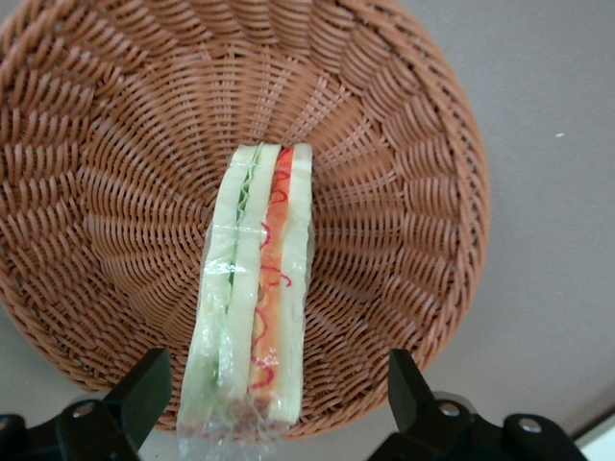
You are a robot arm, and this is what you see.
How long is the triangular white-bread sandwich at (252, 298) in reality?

Probably 14.5 cm.

